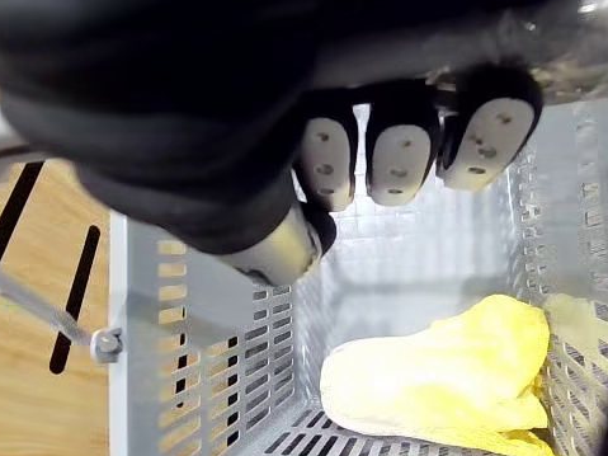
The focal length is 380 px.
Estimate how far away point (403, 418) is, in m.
0.271
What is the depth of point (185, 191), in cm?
6.2
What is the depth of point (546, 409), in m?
0.236
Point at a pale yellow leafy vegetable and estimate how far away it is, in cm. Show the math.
Location: (448, 381)
Edge pixels: (339, 345), (538, 384)
Apparent span = sqrt((538 - 339)^2 + (384 - 345)^2) = 203 px
Actual span: about 15.0 cm
Depth = focal length * actual span / apparent span = 380 * 15.0 / 203 = 28.1 cm
